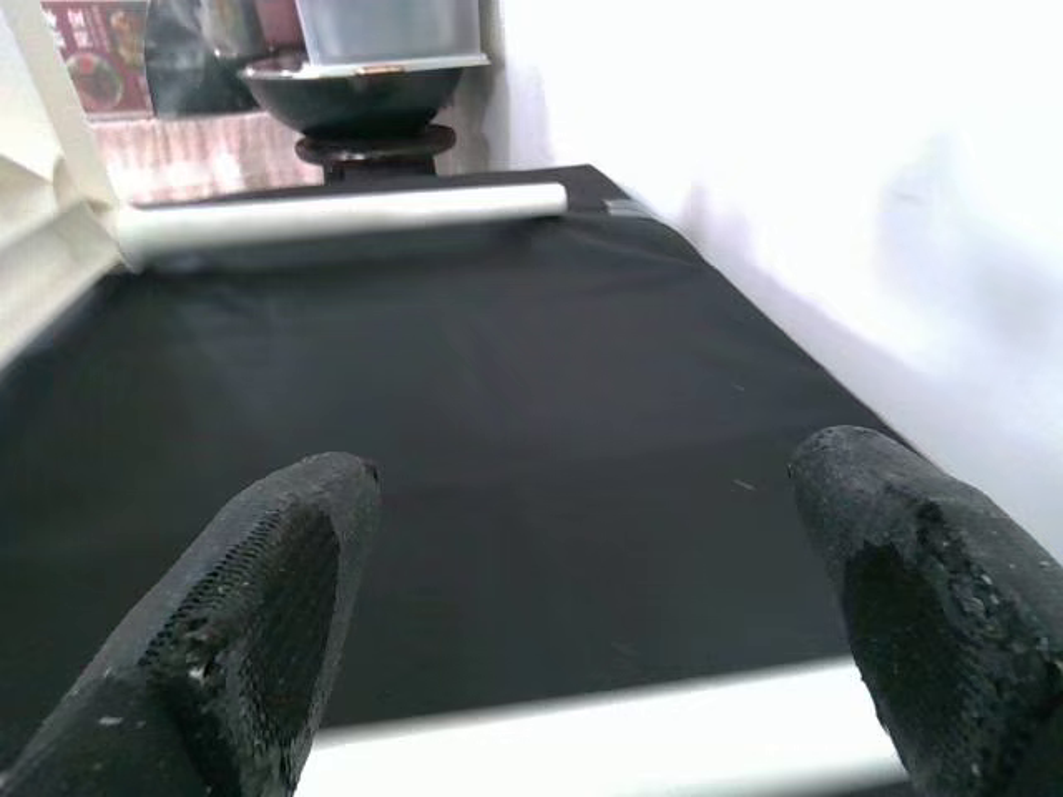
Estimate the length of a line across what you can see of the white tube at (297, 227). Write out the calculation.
Physical size: about 37.4 cm
Opposite edges: (118, 238), (563, 211)
Apparent size = sqrt((563 - 118)^2 + (238 - 211)^2) = 446 px
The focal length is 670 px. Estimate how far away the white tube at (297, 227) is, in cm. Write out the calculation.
Depth = focal length * physical size / apparent size = 670 * 37.4 / 446 = 56.2 cm
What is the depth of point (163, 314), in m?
0.50
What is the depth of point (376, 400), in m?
0.39
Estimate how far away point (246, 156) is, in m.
1.13
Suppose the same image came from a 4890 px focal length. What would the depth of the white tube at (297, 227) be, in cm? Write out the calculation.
Depth = focal length * physical size / apparent size = 4890 * 37.4 / 446 = 410.1 cm
